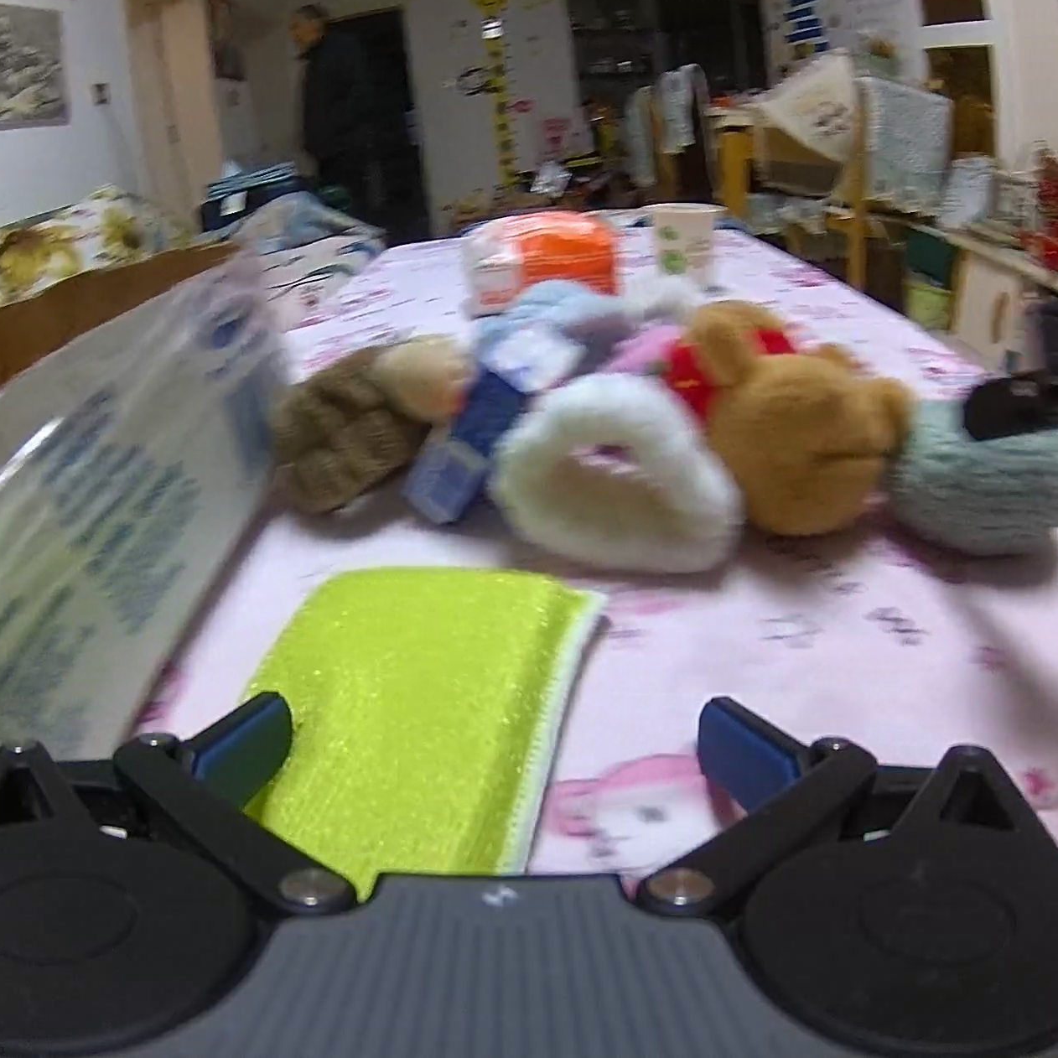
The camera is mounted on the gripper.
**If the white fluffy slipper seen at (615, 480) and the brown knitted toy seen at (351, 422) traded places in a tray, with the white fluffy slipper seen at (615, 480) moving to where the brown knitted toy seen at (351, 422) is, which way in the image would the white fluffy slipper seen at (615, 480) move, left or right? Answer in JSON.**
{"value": "left"}

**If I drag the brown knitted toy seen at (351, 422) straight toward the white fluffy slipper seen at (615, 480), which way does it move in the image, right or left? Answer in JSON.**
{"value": "right"}

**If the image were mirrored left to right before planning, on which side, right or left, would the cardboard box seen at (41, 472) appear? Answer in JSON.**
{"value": "right"}

